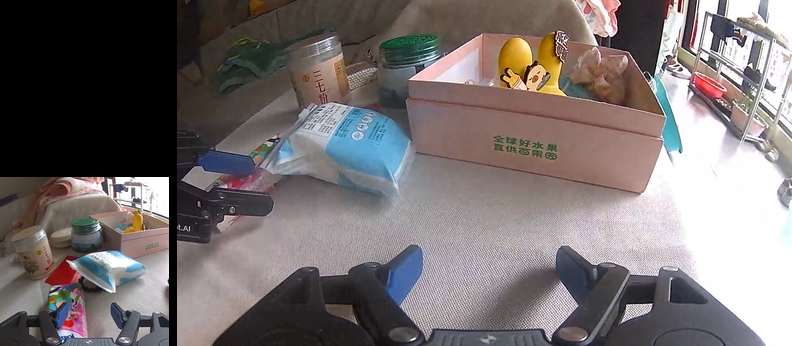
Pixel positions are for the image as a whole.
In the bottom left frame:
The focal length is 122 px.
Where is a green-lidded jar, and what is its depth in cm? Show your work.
Position in the image: (86, 236)
Opposite edges: (71, 237), (102, 233)
Apparent size = sqrt((102 - 71)^2 + (237 - 233)^2) = 31 px
Real size: about 7.3 cm
Distance = focal length * real size / apparent size = 122 * 7.3 / 31 = 28.7 cm
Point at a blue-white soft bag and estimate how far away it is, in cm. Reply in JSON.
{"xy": [109, 269], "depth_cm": 17.4}
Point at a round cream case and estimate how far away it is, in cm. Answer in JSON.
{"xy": [60, 237], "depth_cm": 32.1}
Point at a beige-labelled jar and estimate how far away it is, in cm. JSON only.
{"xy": [34, 253], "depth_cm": 21.7}
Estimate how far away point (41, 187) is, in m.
0.386
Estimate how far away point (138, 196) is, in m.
1.990
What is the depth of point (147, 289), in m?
0.204
